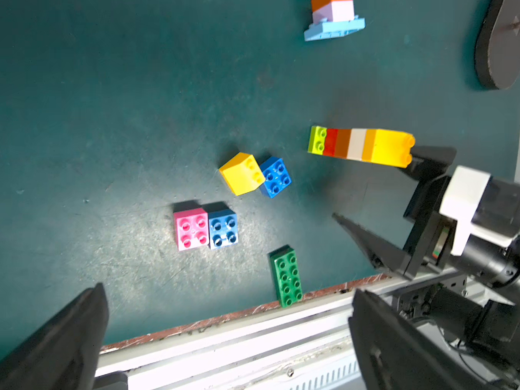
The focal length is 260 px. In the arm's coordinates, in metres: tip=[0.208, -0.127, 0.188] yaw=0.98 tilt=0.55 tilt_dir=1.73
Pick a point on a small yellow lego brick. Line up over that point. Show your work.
Small yellow lego brick: pixel (240, 170)
Where the gripper would land: (158, 198)
Error right in the image ≈ 0.078 m
Error up in the image ≈ 0.024 m
Image right, in the arm's axes = (cos(yaw), sin(yaw)) = (cos(0.98), sin(0.98)) = (0.557, 0.830)
Image up, in the arm's axes = (-sin(yaw), cos(yaw)) = (-0.830, 0.557)
Move = error right × image right + error up × image up = 0.078 × (0.557, 0.830) + 0.024 × (-0.830, 0.557) = (0.024, 0.078) m
New position = tip + move = (0.208, -0.127) + (0.024, 0.078) = (0.232, -0.049) m
Length of the move = √(0.024² + 0.078²) = 0.082 m
Lined up before the move (within 0.02 m)? 0.082 ≥ 0.02, so no
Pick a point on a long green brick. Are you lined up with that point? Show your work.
Long green brick: pixel (283, 260)
Where the gripper would land: (158, 198)
Error right in the image ≈ 0.146 m
Error up in the image ≈ -0.086 m
Image right, in the arm's axes = (cos(yaw), sin(yaw)) = (cos(0.98), sin(0.98)) = (0.557, 0.830)
Image up, in the arm's axes = (-sin(yaw), cos(yaw)) = (-0.830, 0.557)
Move = error right × image right + error up × image up = 0.146 × (0.557, 0.830) + (-0.086) × (-0.830, 0.557) = (0.153, 0.073) m
New position = tip + move = (0.208, -0.127) + (0.153, 0.073) = (0.361, -0.054) m
Length of the move = √(0.153² + 0.073²) = 0.170 m
Lined up (within 0.02 m)? 0.170 ≥ 0.02, so no
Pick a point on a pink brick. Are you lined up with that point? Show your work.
Pink brick: pixel (191, 220)
Where the gripper would land: (158, 198)
Error right in the image ≈ 0.029 m
Error up in the image ≈ -0.020 m
Image right, in the arm's axes = (cos(yaw), sin(yaw)) = (cos(0.98), sin(0.98)) = (0.557, 0.830)
Image up, in the arm's axes = (-sin(yaw), cos(yaw)) = (-0.830, 0.557)
Move = error right × image right + error up × image up = 0.029 × (0.557, 0.830) + (-0.020) × (-0.830, 0.557) = (0.033, 0.013) m
New position = tip + move = (0.208, -0.127) + (0.033, 0.013) = (0.241, -0.114) m
Length of the move = √(0.033² + 0.013²) = 0.035 m
Lined up (within 0.02 m)? 0.035 ≥ 0.02, so no
